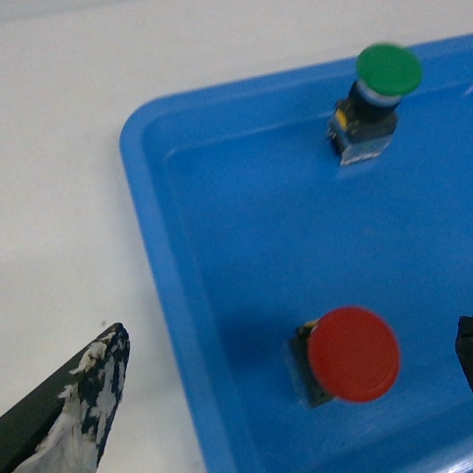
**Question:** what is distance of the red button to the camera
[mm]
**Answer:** 166

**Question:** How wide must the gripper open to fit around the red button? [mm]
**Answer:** 40

